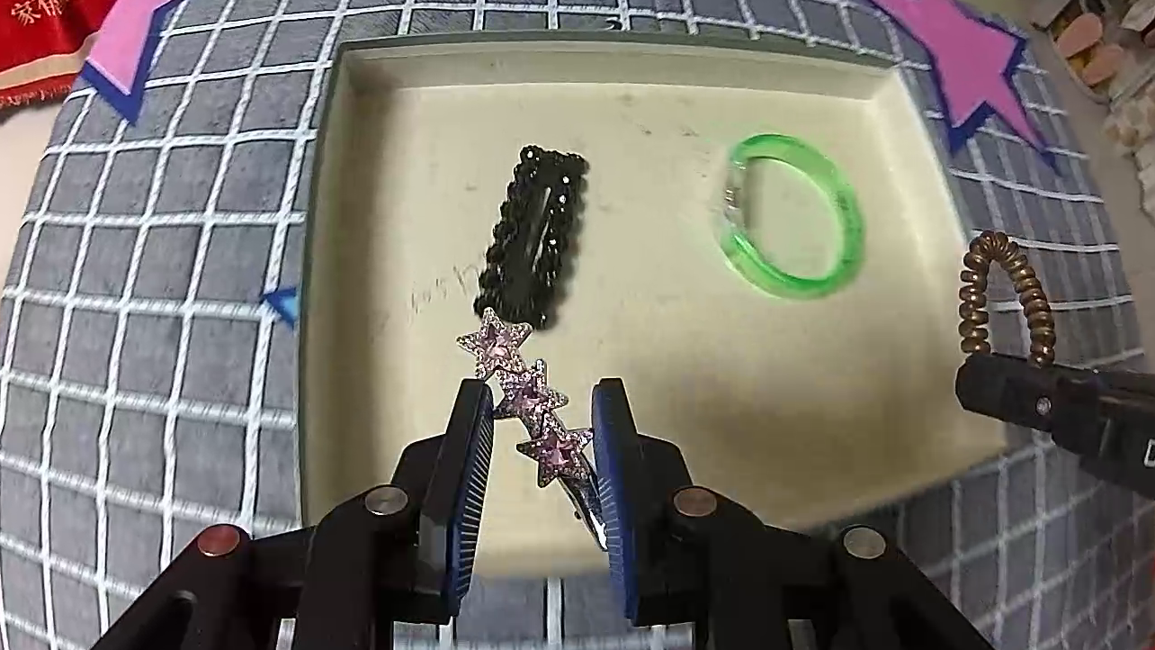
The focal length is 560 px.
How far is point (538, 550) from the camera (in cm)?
18.2
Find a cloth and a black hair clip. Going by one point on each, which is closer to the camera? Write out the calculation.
Cloth: pixel (139, 416), depth ≈ 18.6 cm
Black hair clip: pixel (534, 229), depth ≈ 22.1 cm
Depths: 18.6 < 22.1
Closer: cloth
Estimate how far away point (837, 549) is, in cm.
6.1
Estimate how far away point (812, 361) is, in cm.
21.6
